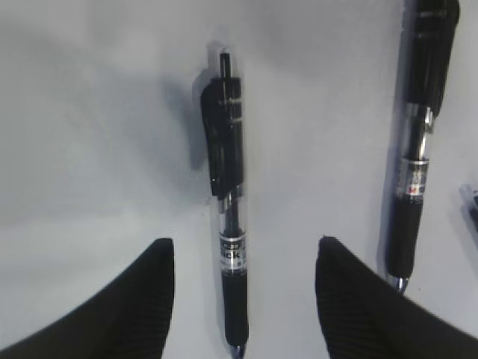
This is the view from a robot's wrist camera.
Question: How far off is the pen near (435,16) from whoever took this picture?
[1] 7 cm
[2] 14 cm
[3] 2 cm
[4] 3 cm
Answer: [2] 14 cm

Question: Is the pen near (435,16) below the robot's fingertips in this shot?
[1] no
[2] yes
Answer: [1] no

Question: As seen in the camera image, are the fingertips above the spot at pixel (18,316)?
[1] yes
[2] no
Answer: [1] yes

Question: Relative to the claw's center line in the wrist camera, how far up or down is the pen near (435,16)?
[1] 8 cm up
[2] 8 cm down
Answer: [1] 8 cm up

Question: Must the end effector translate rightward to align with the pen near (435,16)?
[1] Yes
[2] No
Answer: [1] Yes

